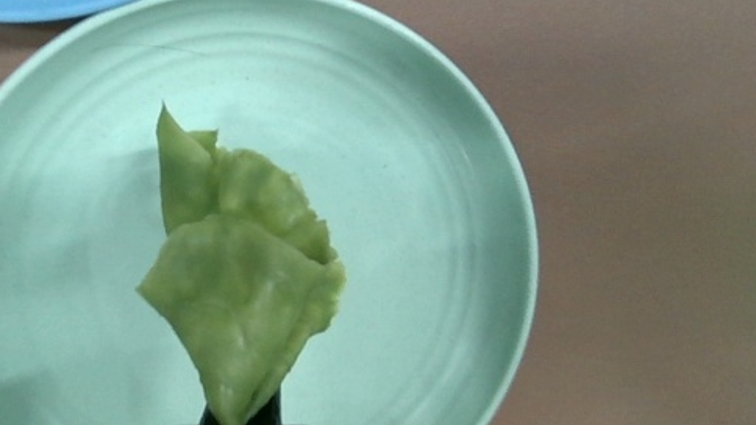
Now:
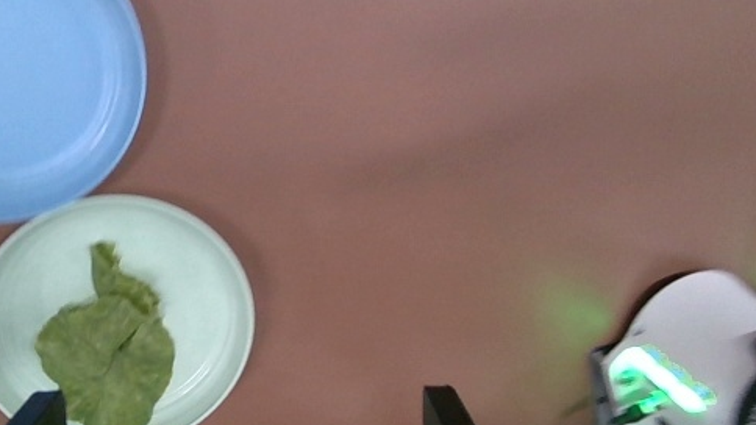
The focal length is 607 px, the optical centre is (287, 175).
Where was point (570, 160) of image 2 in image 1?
out of view
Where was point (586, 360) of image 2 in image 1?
out of view
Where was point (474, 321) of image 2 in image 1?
out of view
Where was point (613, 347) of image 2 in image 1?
out of view
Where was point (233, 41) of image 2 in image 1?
out of view
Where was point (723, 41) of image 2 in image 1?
out of view
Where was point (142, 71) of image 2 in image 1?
out of view
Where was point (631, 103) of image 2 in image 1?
out of view
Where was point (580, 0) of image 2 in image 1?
out of view
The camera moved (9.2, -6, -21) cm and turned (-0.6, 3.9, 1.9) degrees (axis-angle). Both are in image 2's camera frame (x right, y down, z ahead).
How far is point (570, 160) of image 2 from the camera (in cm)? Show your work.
Same point in image 1: out of view, so can't triangulate
Depth by eye ≈ 49.6 cm
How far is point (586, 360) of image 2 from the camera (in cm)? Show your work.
Same point in image 1: out of view, so can't triangulate
Depth by eye ≈ 56.5 cm
